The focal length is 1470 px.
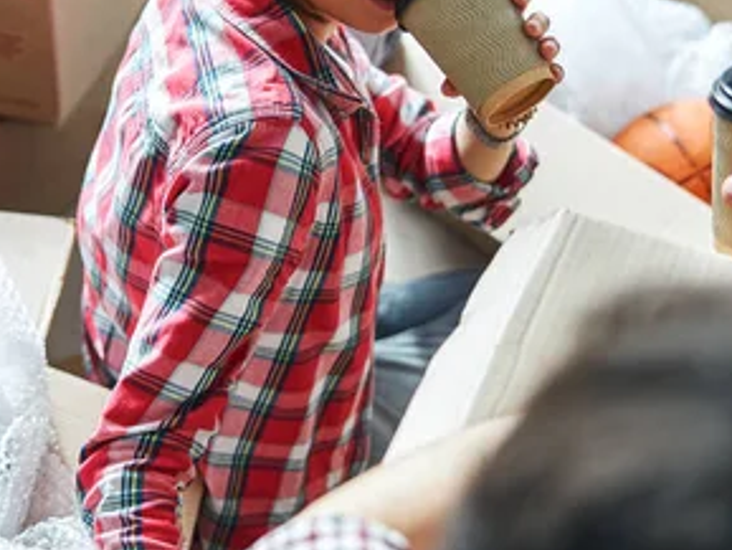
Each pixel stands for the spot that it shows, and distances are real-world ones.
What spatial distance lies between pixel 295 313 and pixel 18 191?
802 millimetres

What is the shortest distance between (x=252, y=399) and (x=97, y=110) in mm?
826

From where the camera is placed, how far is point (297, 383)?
1230 millimetres

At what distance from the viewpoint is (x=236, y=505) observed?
131 centimetres

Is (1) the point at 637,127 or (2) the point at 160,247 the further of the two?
(1) the point at 637,127

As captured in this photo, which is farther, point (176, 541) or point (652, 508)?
point (176, 541)

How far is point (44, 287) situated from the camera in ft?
4.62

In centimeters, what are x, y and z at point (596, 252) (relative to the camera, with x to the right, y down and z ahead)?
(15, -2, 96)

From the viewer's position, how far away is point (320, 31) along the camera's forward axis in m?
1.21

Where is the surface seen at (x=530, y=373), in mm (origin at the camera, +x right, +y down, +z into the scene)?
(100, 60, 904)

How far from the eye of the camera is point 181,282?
1068mm

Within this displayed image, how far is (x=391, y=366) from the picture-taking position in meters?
1.51

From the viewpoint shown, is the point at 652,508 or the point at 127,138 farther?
the point at 127,138

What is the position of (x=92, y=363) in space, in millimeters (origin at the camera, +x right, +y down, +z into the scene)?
(-263, 85, 1412)

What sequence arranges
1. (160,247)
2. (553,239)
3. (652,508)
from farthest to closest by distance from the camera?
(160,247), (553,239), (652,508)

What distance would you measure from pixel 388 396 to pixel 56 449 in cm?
40

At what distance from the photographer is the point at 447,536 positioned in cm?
54

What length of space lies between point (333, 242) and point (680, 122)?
64 cm

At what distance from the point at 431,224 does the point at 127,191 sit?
460 mm

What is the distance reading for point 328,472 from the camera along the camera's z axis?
1354 mm

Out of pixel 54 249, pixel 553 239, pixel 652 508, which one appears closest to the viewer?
pixel 652 508

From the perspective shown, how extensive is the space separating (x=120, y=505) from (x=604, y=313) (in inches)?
21.0

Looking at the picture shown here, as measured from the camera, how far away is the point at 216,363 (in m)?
1.08
